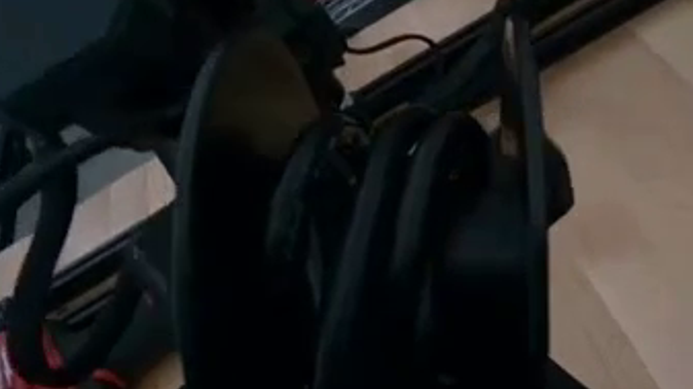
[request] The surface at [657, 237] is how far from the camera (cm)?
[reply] Approximately 36.9 centimetres.
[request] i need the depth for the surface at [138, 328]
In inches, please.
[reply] Estimated at 19.5 inches.
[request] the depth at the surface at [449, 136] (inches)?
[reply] It's about 4.1 inches away.
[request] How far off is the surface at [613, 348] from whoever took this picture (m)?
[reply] Looks like 0.341 metres.
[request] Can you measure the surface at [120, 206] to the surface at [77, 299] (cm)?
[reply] About 10.7 centimetres apart.
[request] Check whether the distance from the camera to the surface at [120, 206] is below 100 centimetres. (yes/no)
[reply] yes
